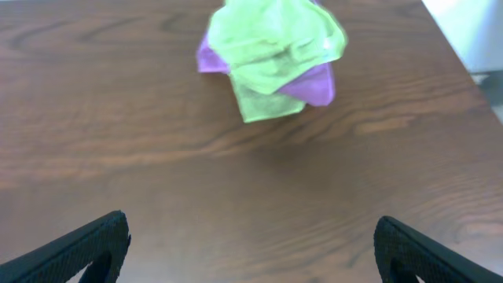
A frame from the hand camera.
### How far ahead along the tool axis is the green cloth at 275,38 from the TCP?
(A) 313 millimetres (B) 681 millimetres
(A) 313 millimetres

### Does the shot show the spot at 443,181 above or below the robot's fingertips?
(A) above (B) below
(A) above

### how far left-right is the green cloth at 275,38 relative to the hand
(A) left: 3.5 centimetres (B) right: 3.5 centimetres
(B) right: 3.5 centimetres

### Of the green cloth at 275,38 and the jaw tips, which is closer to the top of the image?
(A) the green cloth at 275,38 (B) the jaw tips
(A) the green cloth at 275,38

